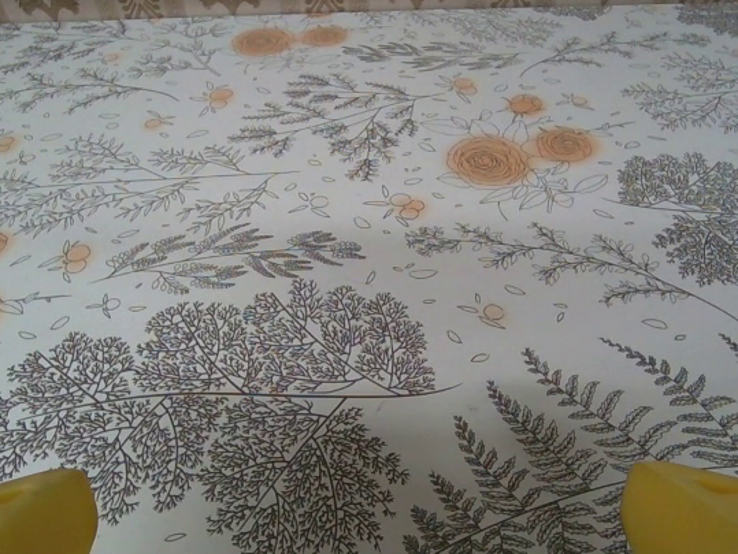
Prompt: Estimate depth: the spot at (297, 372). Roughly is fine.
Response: about 19 centimeters

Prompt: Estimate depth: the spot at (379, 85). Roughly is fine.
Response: about 31 centimeters

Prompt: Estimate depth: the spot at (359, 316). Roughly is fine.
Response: about 20 centimeters

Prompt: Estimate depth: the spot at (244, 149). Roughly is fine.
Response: about 27 centimeters

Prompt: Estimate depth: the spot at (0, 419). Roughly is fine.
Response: about 18 centimeters

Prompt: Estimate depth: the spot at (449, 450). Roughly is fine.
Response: about 17 centimeters

